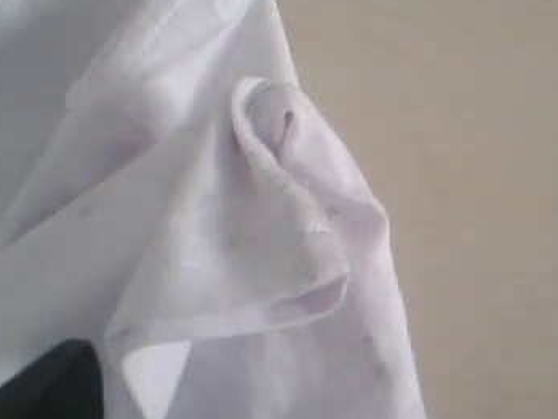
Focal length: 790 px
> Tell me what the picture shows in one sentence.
A folded and crumpled white cloth lies on a plain beige surface, with a dark object at the lower left corner.
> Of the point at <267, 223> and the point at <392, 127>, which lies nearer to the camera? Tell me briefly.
the point at <267, 223>
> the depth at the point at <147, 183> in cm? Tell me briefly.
Close to 20.4 centimetres.
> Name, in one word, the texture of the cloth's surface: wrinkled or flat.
Wrinkled
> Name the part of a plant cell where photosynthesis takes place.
The chloroplast
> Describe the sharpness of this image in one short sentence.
The image is slightly soft and blurry, with little fine detail.
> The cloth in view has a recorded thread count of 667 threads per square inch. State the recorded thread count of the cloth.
667 threads per square inch
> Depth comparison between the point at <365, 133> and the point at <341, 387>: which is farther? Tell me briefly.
The point at <365, 133>.
